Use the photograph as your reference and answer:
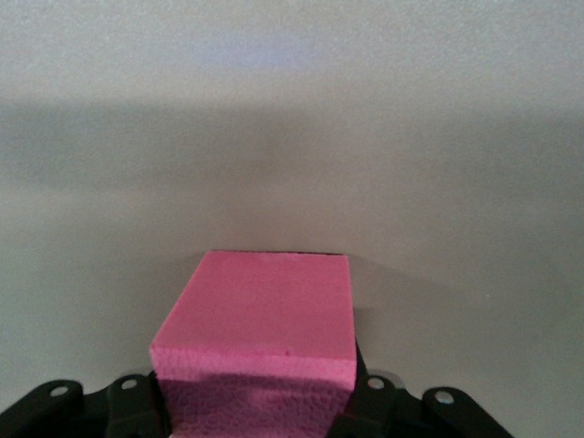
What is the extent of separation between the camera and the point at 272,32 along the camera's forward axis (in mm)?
120

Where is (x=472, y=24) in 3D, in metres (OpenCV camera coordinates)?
(0.058, -0.062, 0.116)

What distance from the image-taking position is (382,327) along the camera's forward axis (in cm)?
16.7

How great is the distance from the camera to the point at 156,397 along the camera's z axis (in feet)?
0.364

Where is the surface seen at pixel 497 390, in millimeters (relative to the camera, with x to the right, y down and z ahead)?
(103, 86, 180)

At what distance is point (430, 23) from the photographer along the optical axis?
11.7 centimetres

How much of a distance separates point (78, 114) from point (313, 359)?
12.1 centimetres

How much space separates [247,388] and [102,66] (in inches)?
4.69

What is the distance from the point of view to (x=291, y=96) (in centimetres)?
12.8

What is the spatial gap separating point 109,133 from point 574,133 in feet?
0.556

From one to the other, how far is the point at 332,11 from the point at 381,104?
0.112 feet

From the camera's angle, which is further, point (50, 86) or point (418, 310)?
point (418, 310)

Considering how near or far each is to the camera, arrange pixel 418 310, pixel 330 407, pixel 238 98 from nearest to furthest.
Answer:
pixel 330 407
pixel 238 98
pixel 418 310

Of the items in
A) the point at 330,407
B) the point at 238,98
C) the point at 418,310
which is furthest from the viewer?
the point at 418,310

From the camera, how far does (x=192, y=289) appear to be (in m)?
0.130

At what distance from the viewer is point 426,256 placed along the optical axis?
15.1 centimetres

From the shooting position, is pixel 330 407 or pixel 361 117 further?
pixel 361 117

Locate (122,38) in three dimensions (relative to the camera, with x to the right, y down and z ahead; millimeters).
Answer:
(-58, -62, 124)

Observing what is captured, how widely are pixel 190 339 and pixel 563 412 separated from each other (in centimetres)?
19.6

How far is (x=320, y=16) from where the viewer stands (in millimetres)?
118

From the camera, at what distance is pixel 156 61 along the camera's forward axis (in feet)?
0.414

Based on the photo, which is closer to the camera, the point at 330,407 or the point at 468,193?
the point at 330,407

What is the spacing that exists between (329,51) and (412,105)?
0.035 metres
